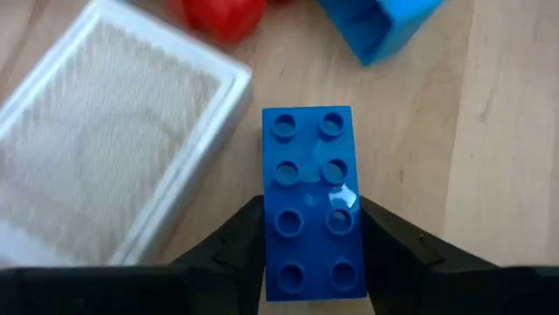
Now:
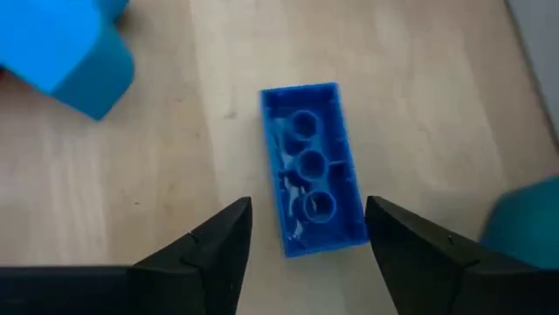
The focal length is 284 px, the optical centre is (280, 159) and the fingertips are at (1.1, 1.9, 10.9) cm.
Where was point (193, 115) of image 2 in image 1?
[448, 101]
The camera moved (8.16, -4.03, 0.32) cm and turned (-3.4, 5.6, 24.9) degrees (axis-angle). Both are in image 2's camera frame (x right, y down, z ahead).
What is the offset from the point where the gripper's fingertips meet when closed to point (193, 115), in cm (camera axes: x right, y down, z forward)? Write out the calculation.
In image 1: (448, 101)
Lens distortion: small
With the camera's turn undone = (448, 101) rotated by (3.4, -5.6, -24.9) degrees = (375, 28)
Shift in x = 375 − 193 = 182 px
Pixels from centre = 375 − 280 = 95 px
Depth = (focal length × move right − pixels from centre × move ahead) ÷ shift = (284 × 8.16 − 95 × 0.32) ÷ 182 = (2317.44 − 30.4) ÷ 182 = 2287.04 ÷ 182 = 12.6 cm
Right of the camera = (x − centre x) × depth ÷ focal length = (193 − 280) × 12.6 ÷ 284 = -3.9 cm
Down from the camera = (y − centre y) × depth ÷ focal length = (115 − 159) × 12.6 ÷ 284 = -2.0 cm
From the fingertips = (right, down, depth) − fingertips = (-3.9, -2.0, 12.6) − (1.1, 1.9, 10.9) = (-5.0, -3.9, 1.7) cm
Between the fingers? no
